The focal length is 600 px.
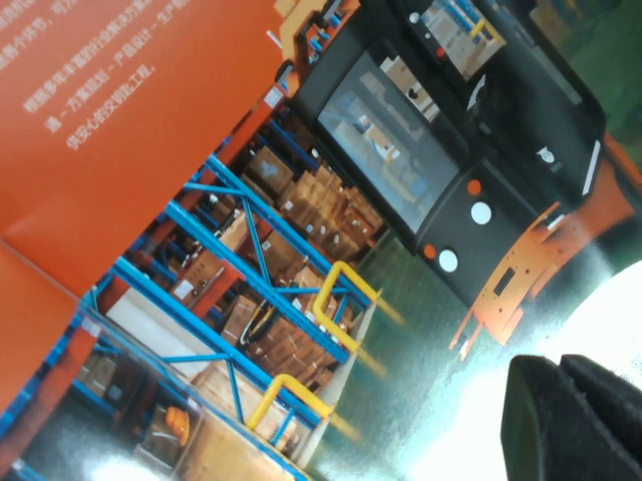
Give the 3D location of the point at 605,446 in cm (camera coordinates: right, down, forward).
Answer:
(3.7, 2.6, 7.9)

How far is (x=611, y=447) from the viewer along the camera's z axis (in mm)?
79

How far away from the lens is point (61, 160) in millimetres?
145

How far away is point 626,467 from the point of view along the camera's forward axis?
0.243ft

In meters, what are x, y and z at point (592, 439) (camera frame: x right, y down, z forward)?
(0.036, 0.025, 0.081)

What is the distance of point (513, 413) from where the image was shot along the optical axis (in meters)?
0.108

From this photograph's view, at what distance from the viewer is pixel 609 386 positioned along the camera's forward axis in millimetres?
96

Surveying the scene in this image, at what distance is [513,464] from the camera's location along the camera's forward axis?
10.7cm

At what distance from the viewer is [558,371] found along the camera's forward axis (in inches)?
4.01

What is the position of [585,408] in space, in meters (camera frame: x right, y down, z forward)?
(0.039, 0.023, 0.089)

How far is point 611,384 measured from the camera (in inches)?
3.81

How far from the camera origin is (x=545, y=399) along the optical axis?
9.2 centimetres
